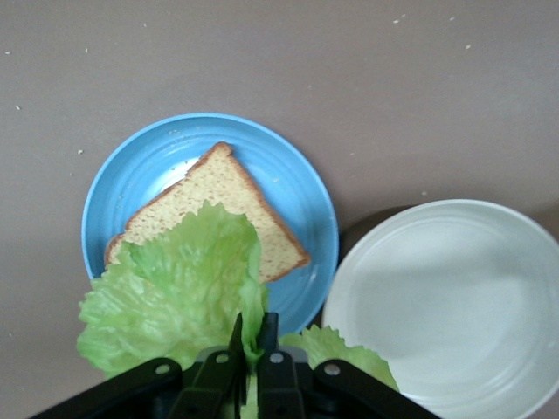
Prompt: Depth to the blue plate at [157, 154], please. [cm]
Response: 27.4 cm.

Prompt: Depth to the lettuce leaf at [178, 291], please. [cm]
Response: 17.4 cm.

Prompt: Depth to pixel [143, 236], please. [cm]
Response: 26.7 cm.

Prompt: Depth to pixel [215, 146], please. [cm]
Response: 25.9 cm.

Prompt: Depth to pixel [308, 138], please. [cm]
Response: 27.6 cm.

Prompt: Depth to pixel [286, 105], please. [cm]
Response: 27.4 cm.

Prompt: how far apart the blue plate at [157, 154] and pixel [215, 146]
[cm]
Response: 5.2 cm.

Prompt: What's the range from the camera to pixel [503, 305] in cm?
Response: 27.6 cm.

